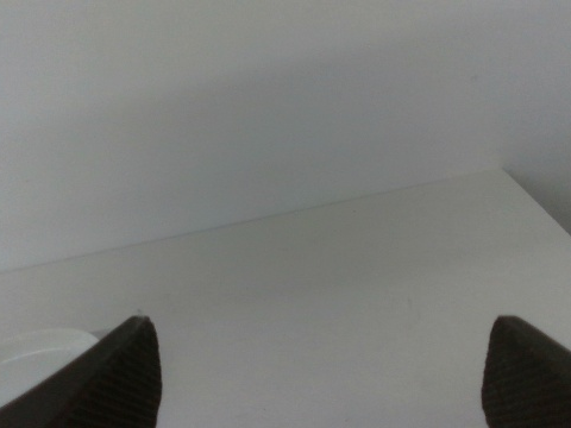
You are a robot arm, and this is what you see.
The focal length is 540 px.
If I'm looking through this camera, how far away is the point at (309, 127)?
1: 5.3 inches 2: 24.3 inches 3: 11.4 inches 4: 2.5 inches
2

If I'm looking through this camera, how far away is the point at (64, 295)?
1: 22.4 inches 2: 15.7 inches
1

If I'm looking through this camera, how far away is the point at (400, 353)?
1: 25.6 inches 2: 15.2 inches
2

